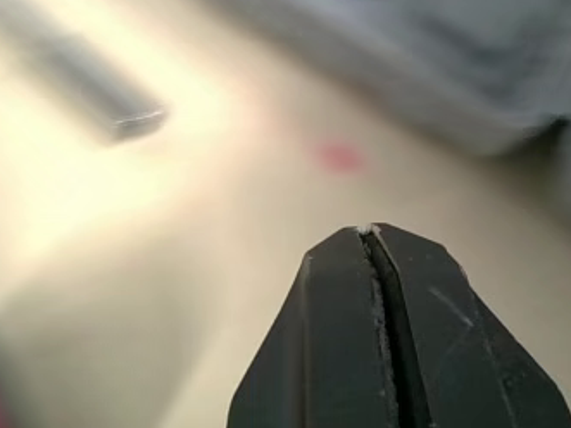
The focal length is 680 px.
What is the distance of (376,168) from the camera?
17.7 cm

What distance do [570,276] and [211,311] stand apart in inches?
3.56

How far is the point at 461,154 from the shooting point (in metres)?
0.184

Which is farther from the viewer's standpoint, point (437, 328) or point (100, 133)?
point (100, 133)

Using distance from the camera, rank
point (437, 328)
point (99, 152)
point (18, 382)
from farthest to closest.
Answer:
point (99, 152), point (18, 382), point (437, 328)

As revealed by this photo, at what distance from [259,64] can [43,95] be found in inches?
2.25

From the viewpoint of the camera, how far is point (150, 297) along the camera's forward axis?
0.148 meters

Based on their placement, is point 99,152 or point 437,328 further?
point 99,152

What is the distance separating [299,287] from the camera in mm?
77

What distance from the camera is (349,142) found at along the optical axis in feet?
0.592

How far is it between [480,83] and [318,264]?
12.3 cm

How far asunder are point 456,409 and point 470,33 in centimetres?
15.7

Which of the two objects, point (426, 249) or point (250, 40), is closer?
point (426, 249)

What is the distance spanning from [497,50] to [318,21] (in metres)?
0.053

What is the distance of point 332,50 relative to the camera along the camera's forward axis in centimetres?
18.6

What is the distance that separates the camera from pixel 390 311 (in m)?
0.073

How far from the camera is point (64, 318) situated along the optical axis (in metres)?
0.141

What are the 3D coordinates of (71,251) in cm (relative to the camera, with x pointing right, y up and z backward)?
(-4.6, -0.8, -15.0)

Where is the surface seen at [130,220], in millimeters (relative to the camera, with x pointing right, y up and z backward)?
(-35, -1, -157)

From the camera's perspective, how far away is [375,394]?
0.063 metres

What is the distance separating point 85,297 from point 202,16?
0.294 feet

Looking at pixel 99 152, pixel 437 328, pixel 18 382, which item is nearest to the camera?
pixel 437 328

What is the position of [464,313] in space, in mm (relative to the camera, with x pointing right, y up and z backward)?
(19, -10, -71)
